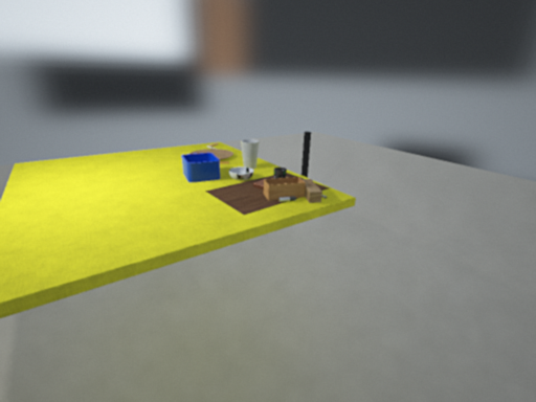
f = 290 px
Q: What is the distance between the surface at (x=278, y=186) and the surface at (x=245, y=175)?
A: Approx. 19.1 cm.
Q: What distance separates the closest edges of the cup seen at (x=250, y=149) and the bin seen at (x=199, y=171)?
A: Approx. 11.6 cm.
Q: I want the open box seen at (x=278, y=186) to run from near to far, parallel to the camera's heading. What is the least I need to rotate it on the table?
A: Approx. 73 deg.
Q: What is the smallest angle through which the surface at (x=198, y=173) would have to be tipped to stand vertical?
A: Approx. 0 deg.
